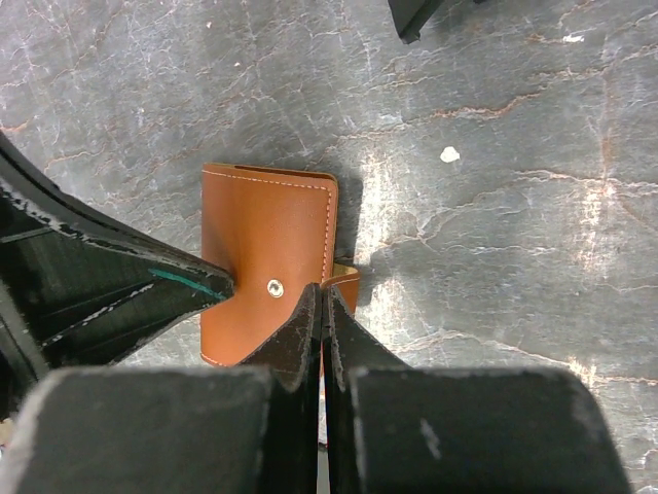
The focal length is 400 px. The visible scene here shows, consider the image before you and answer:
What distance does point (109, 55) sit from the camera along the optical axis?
23.2cm

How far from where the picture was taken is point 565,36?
13.9 centimetres

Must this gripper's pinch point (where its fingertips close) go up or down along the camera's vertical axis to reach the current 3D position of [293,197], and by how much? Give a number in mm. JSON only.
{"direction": "up", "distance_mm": 40}

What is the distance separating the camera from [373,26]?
16.6cm

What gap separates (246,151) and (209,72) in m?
0.04

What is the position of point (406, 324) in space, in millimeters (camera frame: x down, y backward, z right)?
(35, -184, 36)

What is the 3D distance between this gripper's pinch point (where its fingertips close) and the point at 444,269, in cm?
5.8

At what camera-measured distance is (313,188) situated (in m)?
0.17

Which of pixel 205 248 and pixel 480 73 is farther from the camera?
pixel 205 248

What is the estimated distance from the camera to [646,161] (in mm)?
136

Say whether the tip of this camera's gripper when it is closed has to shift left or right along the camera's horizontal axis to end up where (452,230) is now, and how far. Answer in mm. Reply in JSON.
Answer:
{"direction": "right", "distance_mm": 54}

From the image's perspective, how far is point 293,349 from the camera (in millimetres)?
89

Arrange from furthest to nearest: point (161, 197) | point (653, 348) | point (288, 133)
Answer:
point (161, 197), point (288, 133), point (653, 348)

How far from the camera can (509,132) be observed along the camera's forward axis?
0.15 metres

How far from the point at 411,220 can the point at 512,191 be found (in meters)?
0.04

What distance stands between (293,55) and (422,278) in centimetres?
11.7

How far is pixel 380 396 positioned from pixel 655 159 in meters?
0.15

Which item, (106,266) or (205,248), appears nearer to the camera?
(106,266)

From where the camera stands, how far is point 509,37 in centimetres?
14.6

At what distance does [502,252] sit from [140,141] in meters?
0.20

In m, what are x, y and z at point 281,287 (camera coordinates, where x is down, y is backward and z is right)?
(0.018, -0.187, -0.021)

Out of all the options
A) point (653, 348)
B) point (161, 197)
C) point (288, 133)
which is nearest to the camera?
point (653, 348)

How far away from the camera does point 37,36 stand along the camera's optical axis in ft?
0.84

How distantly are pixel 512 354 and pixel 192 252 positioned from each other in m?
0.17

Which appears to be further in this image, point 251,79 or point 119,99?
point 119,99

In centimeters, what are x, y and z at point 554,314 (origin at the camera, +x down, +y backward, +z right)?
(2.6, -15.7, 8.9)

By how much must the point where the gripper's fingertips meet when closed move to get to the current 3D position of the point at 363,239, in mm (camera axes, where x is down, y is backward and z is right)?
(-22, -36, 19)
